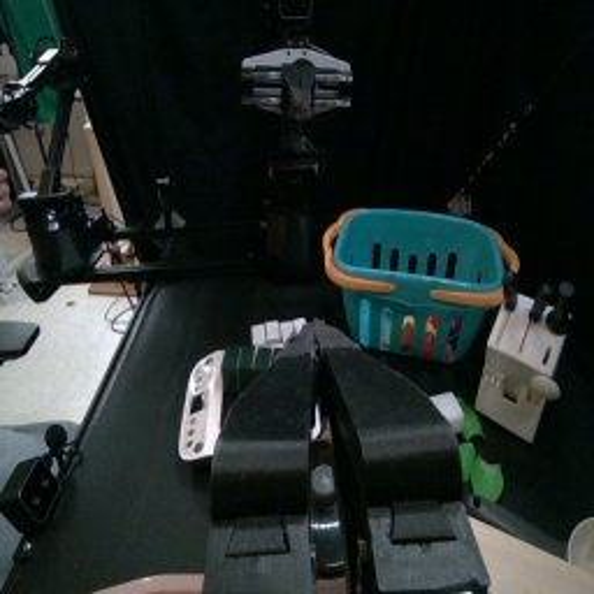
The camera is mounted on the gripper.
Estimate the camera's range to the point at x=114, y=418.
52.6 cm
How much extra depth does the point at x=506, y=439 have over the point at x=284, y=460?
39.1 cm
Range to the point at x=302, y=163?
70.0 cm
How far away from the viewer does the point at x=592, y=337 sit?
53.7 cm
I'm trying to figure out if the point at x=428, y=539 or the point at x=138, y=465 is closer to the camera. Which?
the point at x=428, y=539
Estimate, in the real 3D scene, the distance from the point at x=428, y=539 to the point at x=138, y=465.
47.9 cm
